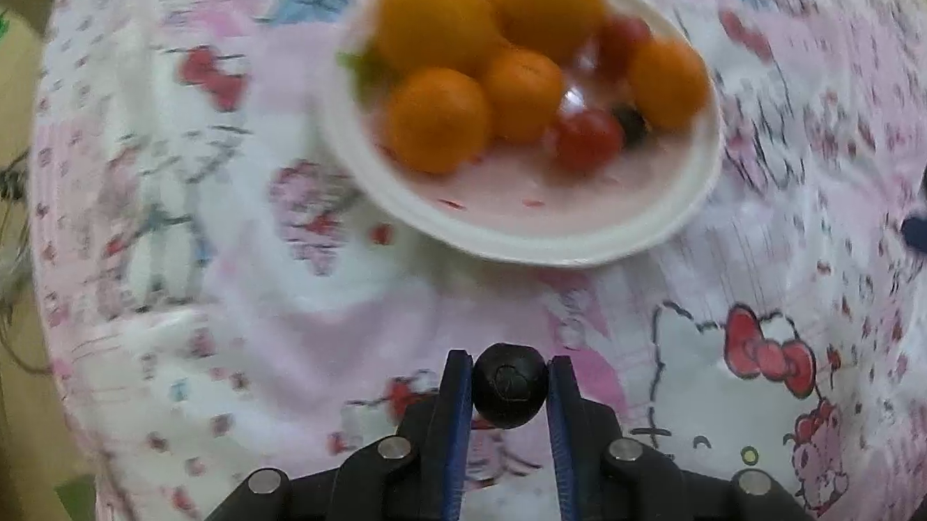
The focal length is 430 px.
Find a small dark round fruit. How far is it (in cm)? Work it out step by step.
Location: (510, 376)
Endpoints: (510, 344), (510, 428)
Span in the image = 428 - 344 = 84 px
Actual span ≈ 2.4 cm
Depth = focal length * actual span / span in the image = 430 * 2.4 / 84 = 12.3 cm
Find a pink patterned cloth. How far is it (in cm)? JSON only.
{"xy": [235, 310], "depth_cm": 14.2}
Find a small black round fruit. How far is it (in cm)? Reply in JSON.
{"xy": [626, 115], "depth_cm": 19.6}
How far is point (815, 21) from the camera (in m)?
0.251
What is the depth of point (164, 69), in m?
0.146
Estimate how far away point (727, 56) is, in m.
0.227
